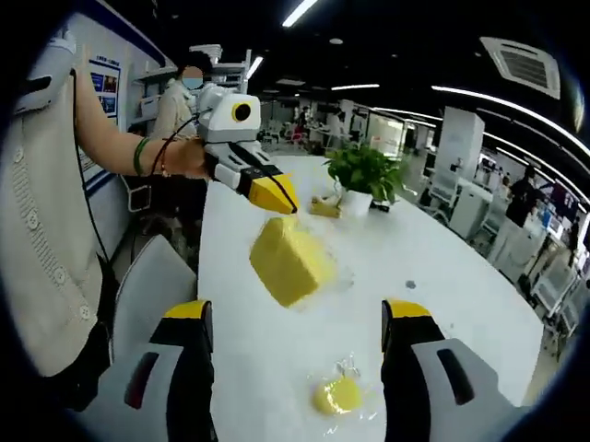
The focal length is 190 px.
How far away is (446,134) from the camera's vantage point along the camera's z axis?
137.06 inches

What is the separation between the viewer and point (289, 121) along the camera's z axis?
5762 millimetres

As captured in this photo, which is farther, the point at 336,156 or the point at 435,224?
the point at 435,224

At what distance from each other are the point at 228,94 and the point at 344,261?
0.56 meters

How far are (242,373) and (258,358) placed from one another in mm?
48

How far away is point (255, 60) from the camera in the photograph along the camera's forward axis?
320.6cm

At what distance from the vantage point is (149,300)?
278mm

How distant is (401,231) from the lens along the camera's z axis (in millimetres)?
795

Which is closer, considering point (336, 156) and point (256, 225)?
point (256, 225)

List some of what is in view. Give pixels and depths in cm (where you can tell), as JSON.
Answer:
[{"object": "yellow block", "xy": [287, 261], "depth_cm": 19.1}, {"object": "round block", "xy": [336, 396]}, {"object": "table", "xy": [433, 276], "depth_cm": 54.0}]

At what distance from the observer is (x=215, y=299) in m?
0.42

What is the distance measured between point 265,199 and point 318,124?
6.36 m

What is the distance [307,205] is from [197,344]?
0.88 metres

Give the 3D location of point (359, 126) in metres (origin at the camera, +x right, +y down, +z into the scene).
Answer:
(2.002, -2.923, 5.519)

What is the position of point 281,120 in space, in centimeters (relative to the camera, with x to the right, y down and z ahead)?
(-47.5, -312.3, 565.5)

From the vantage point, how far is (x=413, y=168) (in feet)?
14.29

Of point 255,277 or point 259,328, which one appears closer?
point 259,328

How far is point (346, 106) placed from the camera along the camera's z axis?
5386mm
